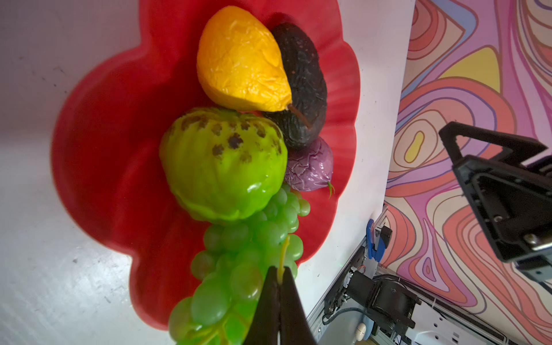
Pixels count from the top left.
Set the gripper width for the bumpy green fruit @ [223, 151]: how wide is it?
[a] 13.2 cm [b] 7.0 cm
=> [b] 7.0 cm
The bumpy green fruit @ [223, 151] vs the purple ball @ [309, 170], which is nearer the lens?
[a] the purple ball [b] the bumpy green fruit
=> [b] the bumpy green fruit
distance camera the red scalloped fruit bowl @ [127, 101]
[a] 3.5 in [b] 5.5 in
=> [a] 3.5 in
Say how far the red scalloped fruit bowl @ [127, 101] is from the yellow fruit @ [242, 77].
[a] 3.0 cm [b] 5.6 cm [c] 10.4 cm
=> [b] 5.6 cm
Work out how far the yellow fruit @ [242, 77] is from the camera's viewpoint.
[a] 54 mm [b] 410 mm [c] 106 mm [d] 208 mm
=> [c] 106 mm
